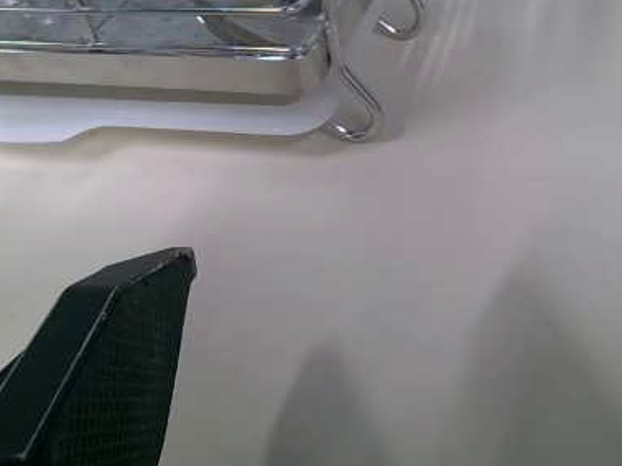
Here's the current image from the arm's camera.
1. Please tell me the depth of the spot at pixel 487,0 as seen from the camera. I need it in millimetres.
Looks like 226 millimetres.
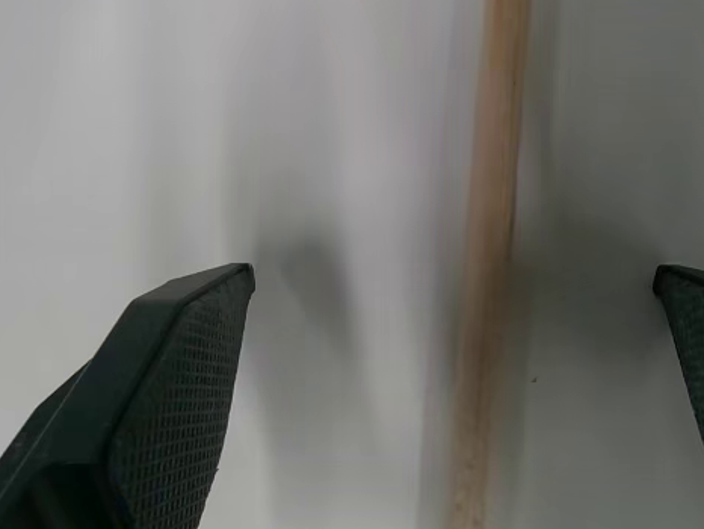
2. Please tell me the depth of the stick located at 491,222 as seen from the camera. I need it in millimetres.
Looks like 103 millimetres.
